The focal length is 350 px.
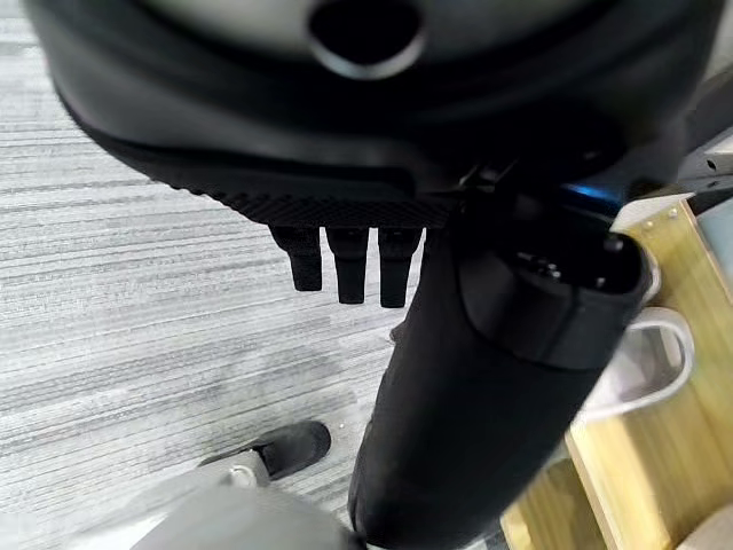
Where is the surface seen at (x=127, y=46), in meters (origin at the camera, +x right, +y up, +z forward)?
(-0.031, 0.030, 0.042)

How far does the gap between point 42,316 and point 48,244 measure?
0.104 metres

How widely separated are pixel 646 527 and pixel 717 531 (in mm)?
62

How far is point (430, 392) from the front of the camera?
6.0 centimetres

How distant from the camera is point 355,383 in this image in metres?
0.575

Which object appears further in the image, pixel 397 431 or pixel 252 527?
pixel 252 527

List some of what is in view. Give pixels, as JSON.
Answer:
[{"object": "pale slipper", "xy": [643, 366]}]

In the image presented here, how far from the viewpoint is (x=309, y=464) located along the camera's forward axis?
0.518 m

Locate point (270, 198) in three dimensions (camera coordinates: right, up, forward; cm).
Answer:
(-2.2, 1.8, 6.9)

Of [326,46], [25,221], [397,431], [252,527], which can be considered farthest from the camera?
[25,221]

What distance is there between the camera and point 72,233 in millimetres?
509

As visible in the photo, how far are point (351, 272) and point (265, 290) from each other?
1.459 feet

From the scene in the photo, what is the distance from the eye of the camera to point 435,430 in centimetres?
6.3

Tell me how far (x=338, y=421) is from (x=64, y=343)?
1.309ft

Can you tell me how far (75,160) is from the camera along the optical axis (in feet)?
1.744

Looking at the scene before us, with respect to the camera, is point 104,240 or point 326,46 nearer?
point 326,46

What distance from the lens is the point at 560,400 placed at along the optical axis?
0.174 feet

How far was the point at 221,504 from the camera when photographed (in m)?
0.260
